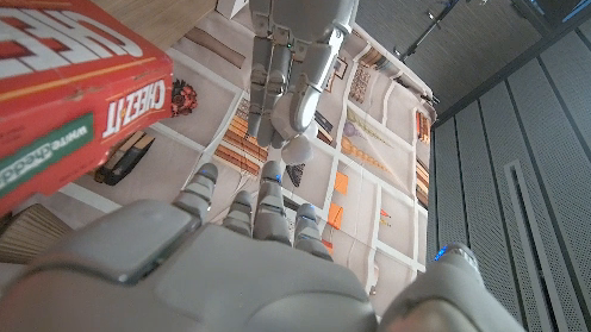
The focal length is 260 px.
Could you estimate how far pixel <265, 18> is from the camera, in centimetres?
19.7
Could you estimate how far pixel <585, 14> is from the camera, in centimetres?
155.9
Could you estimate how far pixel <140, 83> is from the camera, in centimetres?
14.8
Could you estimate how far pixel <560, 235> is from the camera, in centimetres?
105.7
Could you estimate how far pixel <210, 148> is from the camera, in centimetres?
56.1
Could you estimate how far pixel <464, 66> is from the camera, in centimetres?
192.9
